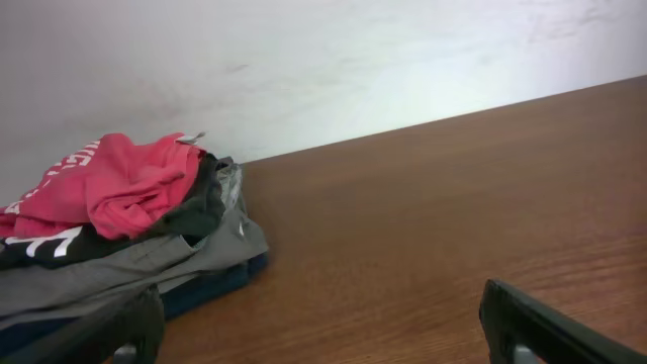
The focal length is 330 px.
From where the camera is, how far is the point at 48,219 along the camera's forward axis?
34.1 cm

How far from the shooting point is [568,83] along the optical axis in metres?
0.647

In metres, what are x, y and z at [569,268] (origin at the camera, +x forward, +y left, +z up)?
(0.290, -0.219, -0.077)

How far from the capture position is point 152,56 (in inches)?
20.23

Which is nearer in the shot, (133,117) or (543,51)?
(133,117)

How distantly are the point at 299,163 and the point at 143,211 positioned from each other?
11.56 inches

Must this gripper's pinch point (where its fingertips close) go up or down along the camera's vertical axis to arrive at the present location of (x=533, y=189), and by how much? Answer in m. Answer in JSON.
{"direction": "up", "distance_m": 0.025}

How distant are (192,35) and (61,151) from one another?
1.008 feet

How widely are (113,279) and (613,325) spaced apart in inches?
16.23

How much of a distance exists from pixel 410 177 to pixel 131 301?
1.404 feet

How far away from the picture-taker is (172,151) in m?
0.402

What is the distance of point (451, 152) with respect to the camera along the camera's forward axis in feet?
1.687

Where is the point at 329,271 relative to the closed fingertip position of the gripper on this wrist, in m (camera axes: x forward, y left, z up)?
(0.243, -0.006, -0.058)

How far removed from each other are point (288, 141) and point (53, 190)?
0.361 metres

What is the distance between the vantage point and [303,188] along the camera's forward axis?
1.617 feet

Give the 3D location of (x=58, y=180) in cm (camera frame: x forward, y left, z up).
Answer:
(34.2, 28.1, 0.2)

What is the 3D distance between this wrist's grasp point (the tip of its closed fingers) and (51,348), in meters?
0.061

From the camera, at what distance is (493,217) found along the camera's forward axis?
366 mm

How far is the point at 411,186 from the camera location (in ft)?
1.474

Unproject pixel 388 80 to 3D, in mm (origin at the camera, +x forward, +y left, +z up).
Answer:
(589, -115, 183)

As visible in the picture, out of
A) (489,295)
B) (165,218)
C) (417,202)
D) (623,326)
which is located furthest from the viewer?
(417,202)

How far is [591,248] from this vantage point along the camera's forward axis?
306mm

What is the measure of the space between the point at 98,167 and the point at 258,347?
28.4 cm

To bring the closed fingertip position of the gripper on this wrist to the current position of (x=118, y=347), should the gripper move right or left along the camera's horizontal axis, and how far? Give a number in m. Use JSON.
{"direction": "left", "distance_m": 0.047}

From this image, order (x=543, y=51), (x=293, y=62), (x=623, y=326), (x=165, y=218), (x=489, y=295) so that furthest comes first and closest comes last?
(x=543, y=51), (x=293, y=62), (x=165, y=218), (x=623, y=326), (x=489, y=295)

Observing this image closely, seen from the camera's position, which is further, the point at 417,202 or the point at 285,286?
the point at 417,202

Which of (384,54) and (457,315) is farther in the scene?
(384,54)
